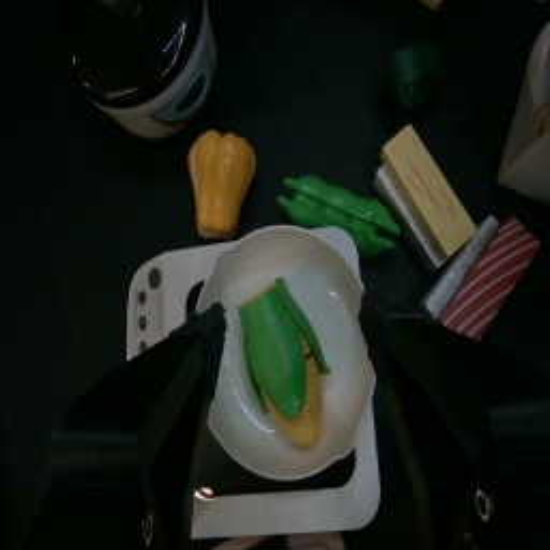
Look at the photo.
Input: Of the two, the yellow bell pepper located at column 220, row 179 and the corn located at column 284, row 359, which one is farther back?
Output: The yellow bell pepper.
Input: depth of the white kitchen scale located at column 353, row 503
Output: 23.6 cm.
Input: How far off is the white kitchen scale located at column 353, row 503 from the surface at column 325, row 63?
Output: 27.0 cm.
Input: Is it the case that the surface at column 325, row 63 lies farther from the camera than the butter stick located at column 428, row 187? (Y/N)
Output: Y.
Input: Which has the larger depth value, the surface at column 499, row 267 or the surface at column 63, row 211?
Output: The surface at column 63, row 211.
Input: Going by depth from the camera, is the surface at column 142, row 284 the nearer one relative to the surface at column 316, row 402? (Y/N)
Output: N.
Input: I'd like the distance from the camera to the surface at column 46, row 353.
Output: 30.3 cm.
